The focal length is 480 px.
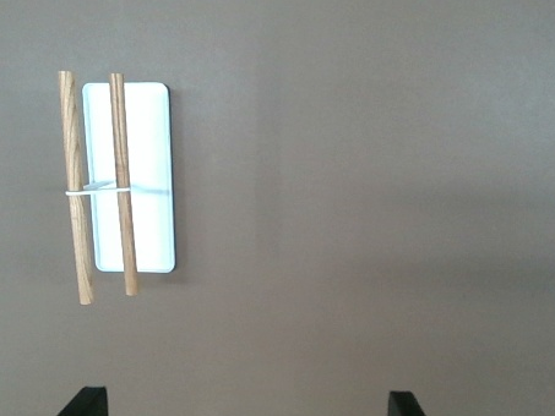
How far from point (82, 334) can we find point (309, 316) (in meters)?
0.317

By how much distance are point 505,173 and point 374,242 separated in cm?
18.2

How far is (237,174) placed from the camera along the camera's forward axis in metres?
0.607

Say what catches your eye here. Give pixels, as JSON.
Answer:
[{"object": "rack", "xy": [117, 192]}]

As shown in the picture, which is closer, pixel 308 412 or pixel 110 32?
pixel 110 32

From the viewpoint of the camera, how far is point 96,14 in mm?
588

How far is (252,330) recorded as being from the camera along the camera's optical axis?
63.6 centimetres

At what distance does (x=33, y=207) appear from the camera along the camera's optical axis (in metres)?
0.627

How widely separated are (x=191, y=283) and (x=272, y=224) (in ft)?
0.445

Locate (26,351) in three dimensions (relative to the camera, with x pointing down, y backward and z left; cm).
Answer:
(20.5, -65.9, 35.7)

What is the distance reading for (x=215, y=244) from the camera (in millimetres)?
622

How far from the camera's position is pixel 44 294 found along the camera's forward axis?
64.5 centimetres

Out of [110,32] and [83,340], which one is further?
[83,340]

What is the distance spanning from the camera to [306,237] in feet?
2.015

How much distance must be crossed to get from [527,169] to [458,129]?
10.0 cm

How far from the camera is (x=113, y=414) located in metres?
0.666

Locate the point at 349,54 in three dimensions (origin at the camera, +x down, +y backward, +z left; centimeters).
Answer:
(-18.3, -57.9, -8.6)

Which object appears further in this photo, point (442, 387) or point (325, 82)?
point (442, 387)
